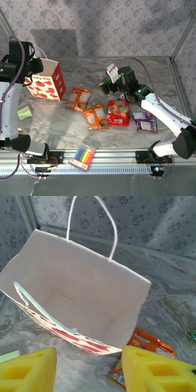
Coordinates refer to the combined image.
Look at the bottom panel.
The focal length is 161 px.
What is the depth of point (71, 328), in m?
0.470
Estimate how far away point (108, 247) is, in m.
0.584
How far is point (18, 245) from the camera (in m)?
0.578
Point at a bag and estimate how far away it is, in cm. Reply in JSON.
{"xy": [55, 270], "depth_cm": 35.9}
